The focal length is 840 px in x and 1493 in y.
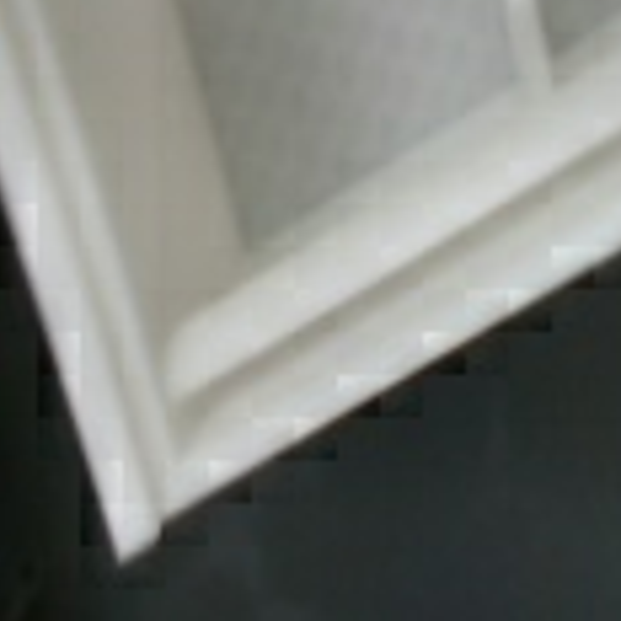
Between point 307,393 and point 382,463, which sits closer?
point 307,393

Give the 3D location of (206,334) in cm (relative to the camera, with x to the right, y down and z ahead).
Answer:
(-1.6, 0.2, 13.2)

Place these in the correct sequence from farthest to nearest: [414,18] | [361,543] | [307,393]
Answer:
[361,543] → [414,18] → [307,393]

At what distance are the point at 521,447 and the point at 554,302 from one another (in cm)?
2.0

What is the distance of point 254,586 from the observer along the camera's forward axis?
20.1 centimetres

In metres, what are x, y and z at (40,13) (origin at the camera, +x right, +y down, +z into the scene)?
(-0.036, -0.023, 0.120)

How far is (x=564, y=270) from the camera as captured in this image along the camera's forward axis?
0.382ft

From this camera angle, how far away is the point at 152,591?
0.670ft

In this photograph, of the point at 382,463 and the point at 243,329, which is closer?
the point at 243,329

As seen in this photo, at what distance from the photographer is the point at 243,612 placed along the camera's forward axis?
20.3 centimetres

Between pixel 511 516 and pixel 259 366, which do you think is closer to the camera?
pixel 259 366

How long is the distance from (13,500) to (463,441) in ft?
0.33

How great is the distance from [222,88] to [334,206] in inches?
1.05

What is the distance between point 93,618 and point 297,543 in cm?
4.8

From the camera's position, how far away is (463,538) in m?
0.19

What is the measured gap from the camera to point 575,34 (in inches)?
6.50

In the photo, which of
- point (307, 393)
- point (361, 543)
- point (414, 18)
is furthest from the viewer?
point (361, 543)

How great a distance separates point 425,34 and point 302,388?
6.3 cm

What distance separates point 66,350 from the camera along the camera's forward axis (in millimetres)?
125

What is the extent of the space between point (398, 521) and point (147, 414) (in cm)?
8.0

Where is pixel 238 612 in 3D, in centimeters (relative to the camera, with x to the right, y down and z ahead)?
(-1.6, 3.9, 20.3)

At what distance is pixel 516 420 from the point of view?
18.5 cm

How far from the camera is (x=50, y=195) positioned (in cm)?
12.1
